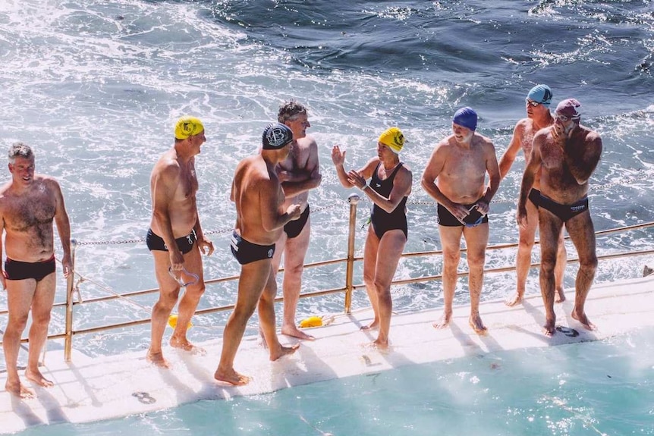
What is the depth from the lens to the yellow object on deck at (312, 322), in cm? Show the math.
Edges: (299, 323), (322, 320)
Real size across the view ≈ 23.1 cm
Size in pixels = √((322 − 299)² + (323 − 320)²) = 23 px
Focal length ≈ 1760 px
Depth = focal length × real size ÷ size in pixels = 1760 × 23.1 ÷ 23 = 1767.7 cm
